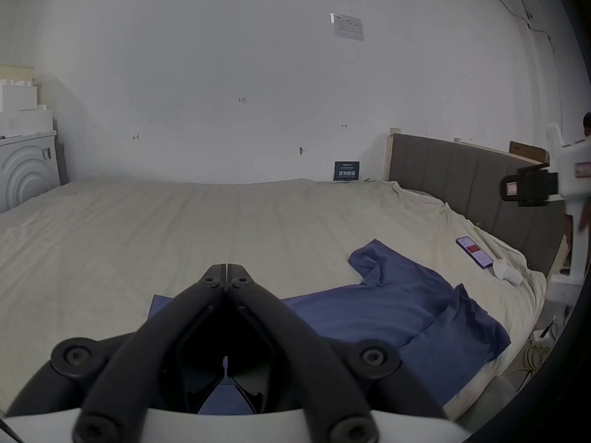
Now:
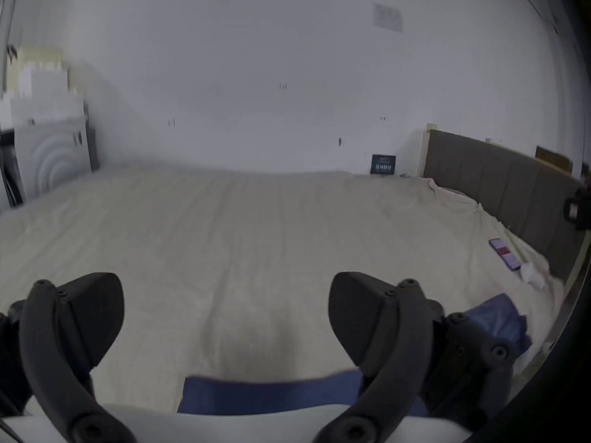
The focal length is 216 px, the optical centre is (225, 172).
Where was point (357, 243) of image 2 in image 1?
[308, 248]
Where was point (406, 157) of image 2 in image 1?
[370, 162]
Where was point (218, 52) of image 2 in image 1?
[180, 67]
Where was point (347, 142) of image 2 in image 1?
[308, 150]
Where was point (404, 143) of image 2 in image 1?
[368, 148]
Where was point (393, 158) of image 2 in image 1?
[357, 164]
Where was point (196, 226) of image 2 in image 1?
[150, 235]
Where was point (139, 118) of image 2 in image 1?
[106, 133]
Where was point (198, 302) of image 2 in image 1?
[143, 305]
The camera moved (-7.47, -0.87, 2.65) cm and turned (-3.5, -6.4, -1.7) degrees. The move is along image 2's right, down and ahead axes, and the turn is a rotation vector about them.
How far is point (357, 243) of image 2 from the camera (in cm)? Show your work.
In image 1: (308, 248)
Lens distortion: too large to triangulate
Depth by eye ≈ 49.0 cm
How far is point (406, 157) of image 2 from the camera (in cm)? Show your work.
In image 1: (370, 162)
Lens distortion: too large to triangulate
Depth by eye ≈ 103.2 cm
